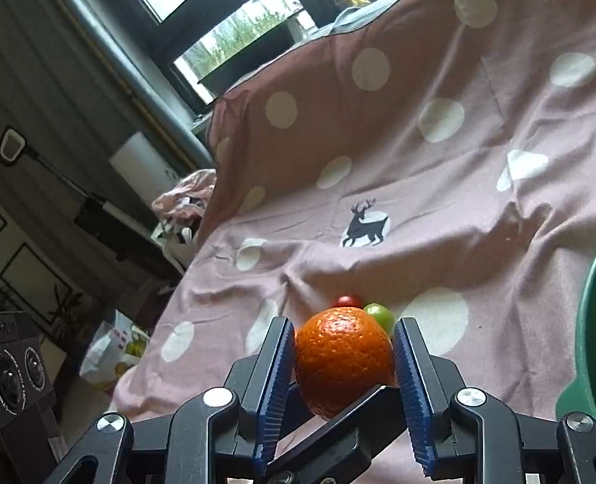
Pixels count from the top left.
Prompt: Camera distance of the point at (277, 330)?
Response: ~4.5 inches.

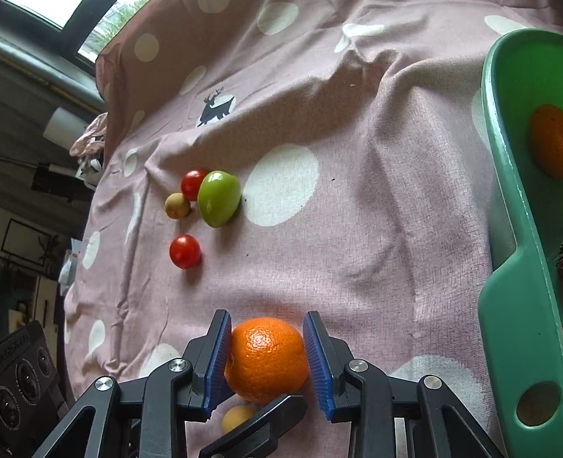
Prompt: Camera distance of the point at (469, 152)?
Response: ~4.1 inches.

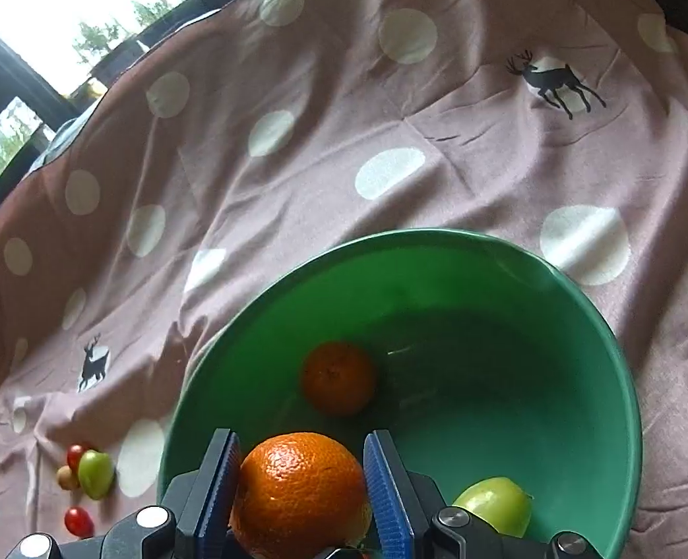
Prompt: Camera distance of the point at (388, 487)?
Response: ~3.5 inches.

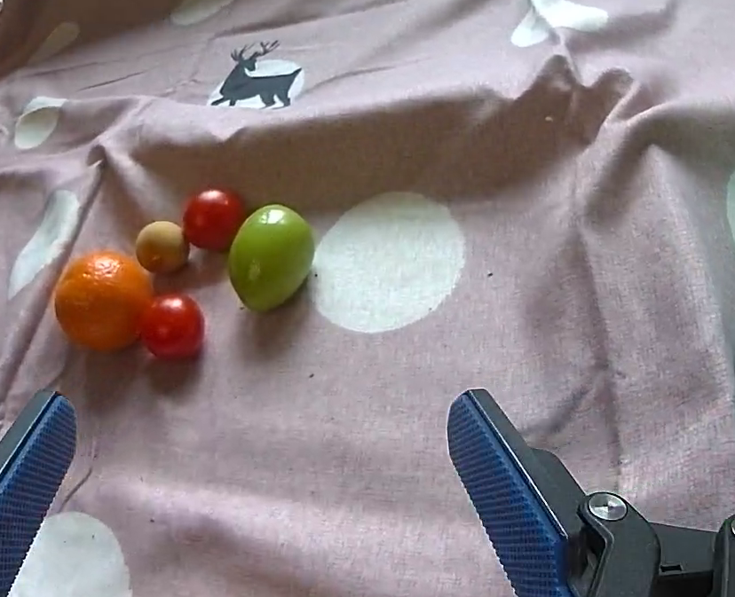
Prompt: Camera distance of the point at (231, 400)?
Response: ~8.4 inches.

